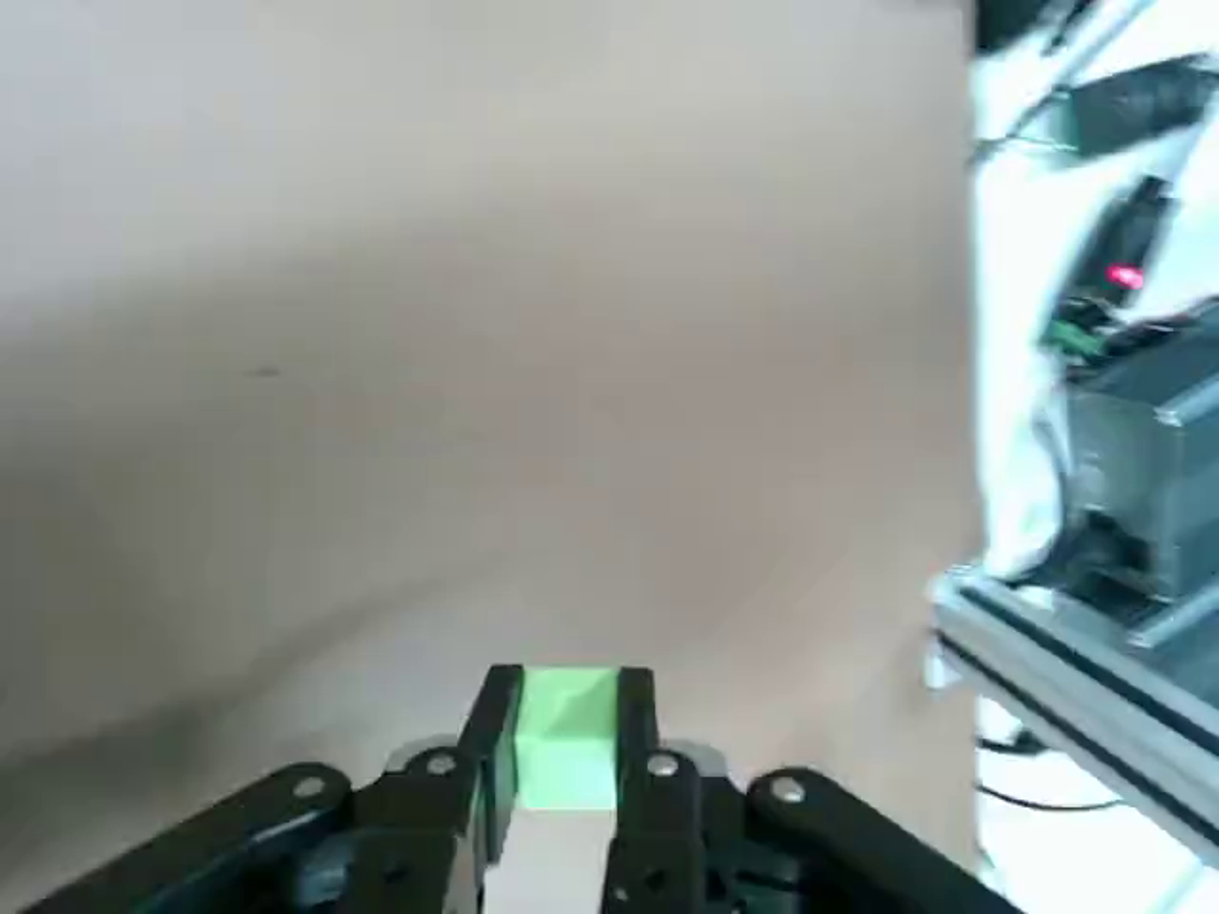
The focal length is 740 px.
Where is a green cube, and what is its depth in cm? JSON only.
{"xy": [564, 739], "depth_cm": 13.0}
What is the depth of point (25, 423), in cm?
22.4
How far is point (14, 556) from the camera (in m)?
0.23
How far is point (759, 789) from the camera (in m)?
0.10
